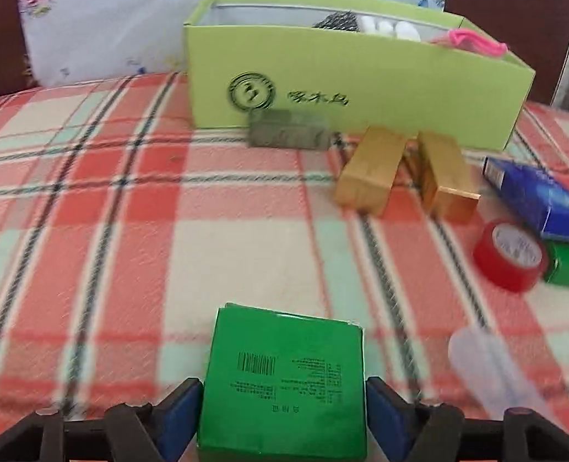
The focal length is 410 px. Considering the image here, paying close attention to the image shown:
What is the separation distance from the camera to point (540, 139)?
1.221 feet

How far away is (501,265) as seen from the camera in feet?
0.693

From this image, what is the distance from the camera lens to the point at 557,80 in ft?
1.506

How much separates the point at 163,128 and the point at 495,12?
41.0 cm

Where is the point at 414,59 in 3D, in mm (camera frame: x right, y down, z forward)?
(95, -129, 275)

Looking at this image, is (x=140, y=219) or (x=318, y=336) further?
(x=140, y=219)

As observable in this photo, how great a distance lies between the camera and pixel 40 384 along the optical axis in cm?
15.1

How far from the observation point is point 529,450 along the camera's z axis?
2.97 inches

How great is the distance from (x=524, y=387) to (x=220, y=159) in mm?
238

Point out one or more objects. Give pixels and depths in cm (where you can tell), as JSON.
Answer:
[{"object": "checked cloth", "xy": [70, 244], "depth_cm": 21.7}, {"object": "clear tube", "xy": [487, 370]}]

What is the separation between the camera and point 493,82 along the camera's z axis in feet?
0.934

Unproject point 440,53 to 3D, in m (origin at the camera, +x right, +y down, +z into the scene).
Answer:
(0.115, -0.135, 0.270)

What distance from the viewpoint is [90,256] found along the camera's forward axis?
210 millimetres

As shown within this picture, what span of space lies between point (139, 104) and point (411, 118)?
237 mm

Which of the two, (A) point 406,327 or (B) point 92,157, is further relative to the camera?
(B) point 92,157

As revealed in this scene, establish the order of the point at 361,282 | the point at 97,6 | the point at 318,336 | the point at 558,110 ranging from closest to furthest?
the point at 318,336, the point at 361,282, the point at 97,6, the point at 558,110

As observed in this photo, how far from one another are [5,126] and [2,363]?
0.278m

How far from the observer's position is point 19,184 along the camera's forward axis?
0.841 ft
